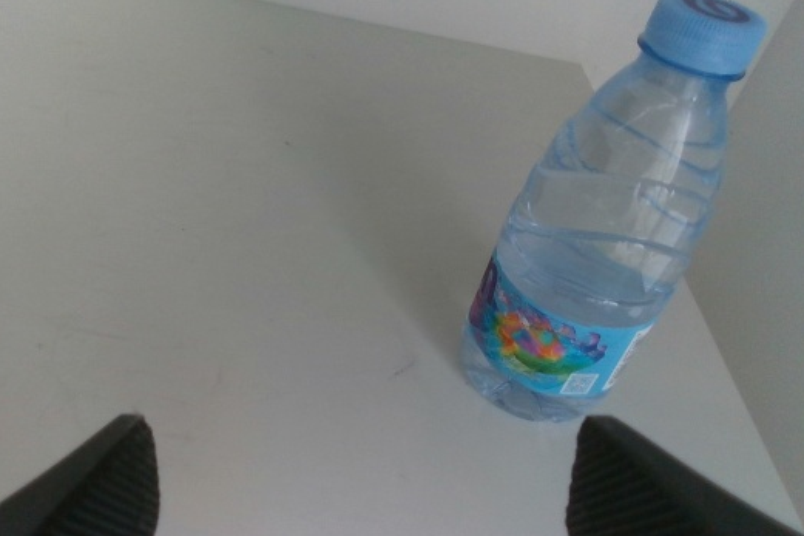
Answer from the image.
Question: To point the jaws dead-on at the bottle at (611, 210), how much should they move horizontally and vertically in the gripper's frame? Tell me briefly.
Answer: You'd go 8.4 centimeters right and 1.1 centimeters up.

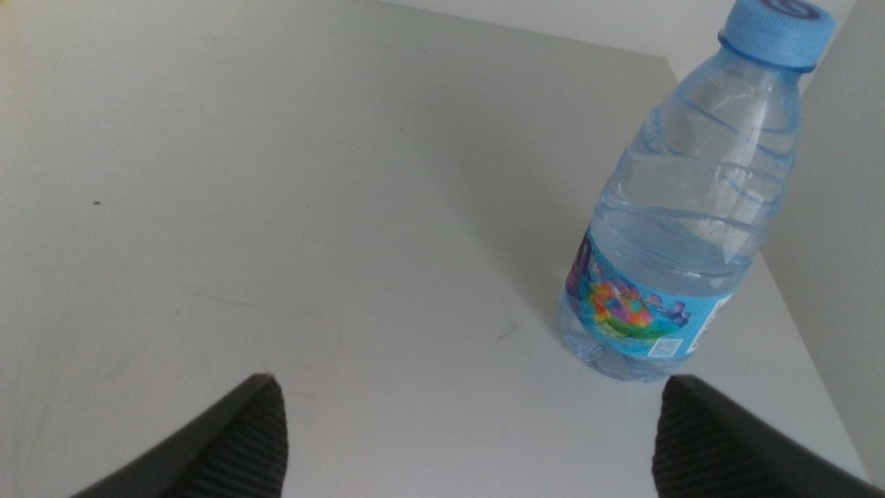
Question: To point the jaws dead-on at the bottle at (693, 192), how much should they move horizontally and vertically in the gripper's frame? Tell me briefly.
Answer: You'd go 8.3 centimeters right and 1.1 centimeters up.

